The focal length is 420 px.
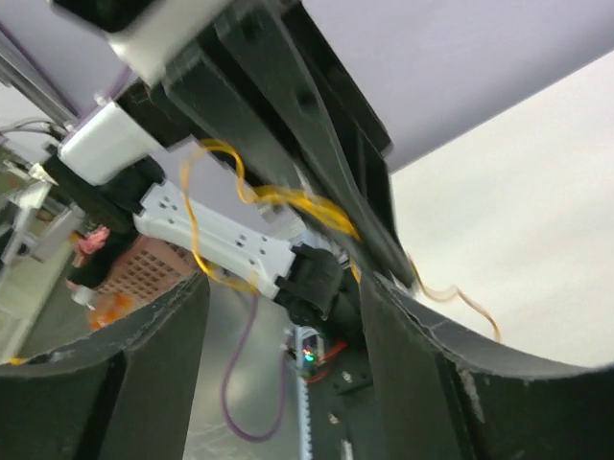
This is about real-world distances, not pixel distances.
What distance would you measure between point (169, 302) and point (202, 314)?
27 mm

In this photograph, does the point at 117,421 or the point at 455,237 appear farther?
the point at 455,237

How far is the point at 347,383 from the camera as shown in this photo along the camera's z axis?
52.4 centimetres

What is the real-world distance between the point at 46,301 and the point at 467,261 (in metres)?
4.795

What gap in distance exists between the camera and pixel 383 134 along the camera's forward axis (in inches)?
8.18

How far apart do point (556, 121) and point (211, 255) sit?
526 millimetres

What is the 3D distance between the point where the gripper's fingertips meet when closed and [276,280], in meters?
0.347

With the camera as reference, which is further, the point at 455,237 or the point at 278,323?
the point at 278,323

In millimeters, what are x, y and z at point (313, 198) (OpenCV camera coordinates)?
(2, -12, 168)

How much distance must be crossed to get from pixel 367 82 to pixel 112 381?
2.283ft

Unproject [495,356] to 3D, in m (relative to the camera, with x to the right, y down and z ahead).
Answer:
(0.033, 0.022, 0.074)

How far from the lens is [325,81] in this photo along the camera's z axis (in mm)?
189

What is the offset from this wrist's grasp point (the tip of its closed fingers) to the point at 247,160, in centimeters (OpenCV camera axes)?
(-1.6, -4.6, 2.2)

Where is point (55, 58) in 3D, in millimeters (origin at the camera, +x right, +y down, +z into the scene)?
(-397, -270, 631)

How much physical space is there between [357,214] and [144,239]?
0.737 meters

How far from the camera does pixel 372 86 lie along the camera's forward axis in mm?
697

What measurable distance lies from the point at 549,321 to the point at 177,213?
0.425 m

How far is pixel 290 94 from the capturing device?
0.160 m

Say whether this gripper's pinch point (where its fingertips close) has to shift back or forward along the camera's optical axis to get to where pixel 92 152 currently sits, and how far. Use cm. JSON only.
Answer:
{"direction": "forward", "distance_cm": 24.3}

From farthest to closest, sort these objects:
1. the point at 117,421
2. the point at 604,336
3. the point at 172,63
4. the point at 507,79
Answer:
the point at 507,79 → the point at 604,336 → the point at 172,63 → the point at 117,421

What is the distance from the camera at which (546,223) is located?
0.519 m

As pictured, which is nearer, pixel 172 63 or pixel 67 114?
pixel 172 63

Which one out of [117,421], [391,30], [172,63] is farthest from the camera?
[391,30]

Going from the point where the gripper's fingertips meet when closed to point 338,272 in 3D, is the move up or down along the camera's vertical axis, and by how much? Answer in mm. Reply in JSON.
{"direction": "down", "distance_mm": 36}

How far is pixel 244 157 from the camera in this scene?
0.560 feet

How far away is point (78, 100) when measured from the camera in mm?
673

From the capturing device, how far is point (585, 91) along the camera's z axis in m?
0.620
